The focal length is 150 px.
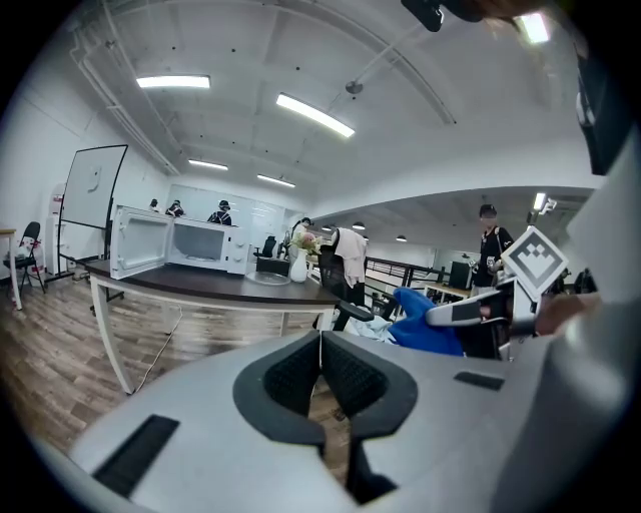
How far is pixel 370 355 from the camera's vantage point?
6.9 centimetres

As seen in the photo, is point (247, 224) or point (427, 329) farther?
point (247, 224)

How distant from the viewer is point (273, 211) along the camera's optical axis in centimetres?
561.1

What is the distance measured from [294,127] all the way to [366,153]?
190.5cm

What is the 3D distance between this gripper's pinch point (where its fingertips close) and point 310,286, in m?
0.778

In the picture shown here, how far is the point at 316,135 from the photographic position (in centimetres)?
322.8

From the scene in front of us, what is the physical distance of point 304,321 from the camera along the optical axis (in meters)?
1.921

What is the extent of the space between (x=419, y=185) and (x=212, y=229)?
10.087ft

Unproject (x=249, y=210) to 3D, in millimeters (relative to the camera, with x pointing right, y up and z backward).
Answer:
(-2571, 1659, -5125)

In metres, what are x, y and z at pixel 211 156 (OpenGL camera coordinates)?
(-3.642, 3.348, -3.898)

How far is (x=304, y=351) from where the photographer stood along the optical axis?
0.275ft

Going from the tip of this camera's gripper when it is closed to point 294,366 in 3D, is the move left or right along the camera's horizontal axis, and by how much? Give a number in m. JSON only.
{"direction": "left", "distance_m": 0.022}

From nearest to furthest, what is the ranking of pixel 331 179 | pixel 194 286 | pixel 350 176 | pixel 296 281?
pixel 194 286 < pixel 296 281 < pixel 350 176 < pixel 331 179

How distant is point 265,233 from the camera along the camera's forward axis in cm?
561.2

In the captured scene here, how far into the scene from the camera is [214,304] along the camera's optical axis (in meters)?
0.493

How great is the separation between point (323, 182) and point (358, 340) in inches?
240.41

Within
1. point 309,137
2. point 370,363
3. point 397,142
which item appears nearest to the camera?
point 370,363

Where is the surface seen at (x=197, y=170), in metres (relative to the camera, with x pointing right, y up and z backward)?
(-4.247, 2.969, -3.986)

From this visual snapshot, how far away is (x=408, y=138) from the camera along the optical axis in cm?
234.7

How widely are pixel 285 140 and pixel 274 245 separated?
3.576 meters

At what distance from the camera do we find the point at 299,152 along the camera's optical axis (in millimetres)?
4047

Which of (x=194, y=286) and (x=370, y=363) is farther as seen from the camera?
(x=194, y=286)

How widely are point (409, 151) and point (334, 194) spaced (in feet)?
8.987

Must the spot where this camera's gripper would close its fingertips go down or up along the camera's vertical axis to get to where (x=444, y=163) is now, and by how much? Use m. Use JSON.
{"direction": "up", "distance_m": 1.581}

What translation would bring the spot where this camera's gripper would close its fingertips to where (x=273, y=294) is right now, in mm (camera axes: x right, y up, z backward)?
(-206, -109, -512)

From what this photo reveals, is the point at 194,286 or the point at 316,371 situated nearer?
the point at 316,371

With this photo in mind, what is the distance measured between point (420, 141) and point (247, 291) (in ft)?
11.648
